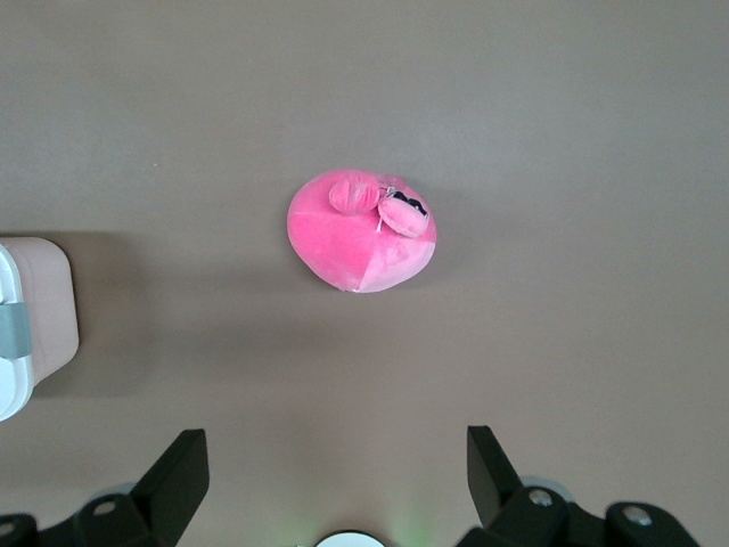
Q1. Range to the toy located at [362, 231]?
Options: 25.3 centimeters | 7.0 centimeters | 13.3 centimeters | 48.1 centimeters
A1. 48.1 centimeters

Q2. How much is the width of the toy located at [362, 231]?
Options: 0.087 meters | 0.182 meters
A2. 0.182 meters

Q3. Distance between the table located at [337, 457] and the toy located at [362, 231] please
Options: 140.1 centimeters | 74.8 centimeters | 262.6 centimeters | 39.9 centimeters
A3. 39.9 centimeters

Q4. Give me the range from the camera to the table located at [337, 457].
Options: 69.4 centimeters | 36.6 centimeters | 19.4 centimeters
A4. 69.4 centimeters

